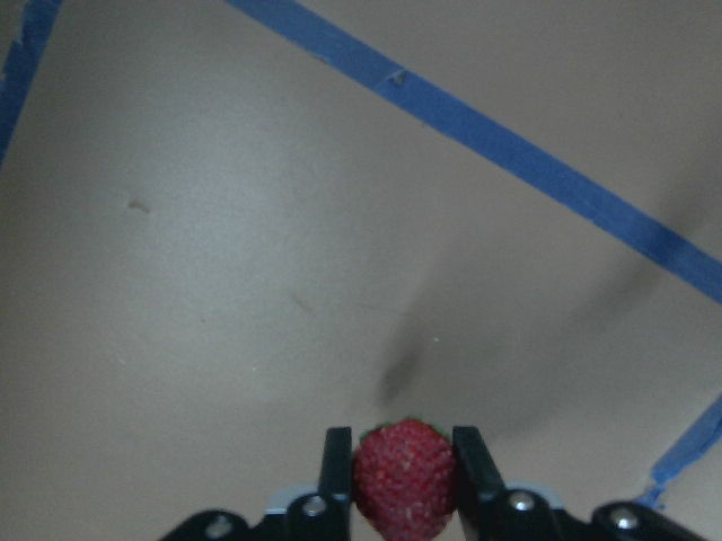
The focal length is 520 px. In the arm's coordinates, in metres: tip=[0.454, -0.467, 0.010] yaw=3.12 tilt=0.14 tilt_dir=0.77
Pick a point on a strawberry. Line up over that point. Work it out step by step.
Strawberry: at (405, 484)
Spot straight below the gripper: (402, 460)
Offset right in the picture: about 0.002 m
Offset up in the picture: about 0.008 m (measured parallel to the ground, though from here the point appears below the landing spot)
Picture right, in the arm's axes = (cos(yaw), sin(yaw)) = (cos(3.12), sin(3.12)) = (-1.000, 0.022)
Picture up, in the arm's axes = (-sin(yaw), cos(yaw)) = (-0.022, -1.000)
Move = offset right * picture right + offset up * picture up = 0.002 * (-1.000, 0.022) + 0.008 * (-0.022, -1.000) = (-0.002, -0.008) m
New position = tip + move = (0.454, -0.467) + (-0.002, -0.008) = (0.452, -0.475) m
Distance to move = sqrt((-0.002)^2 + (-0.008)^2) = 0.008 m
Lined up already (within 0.02 m)? 0.008 < 0.02, so yes
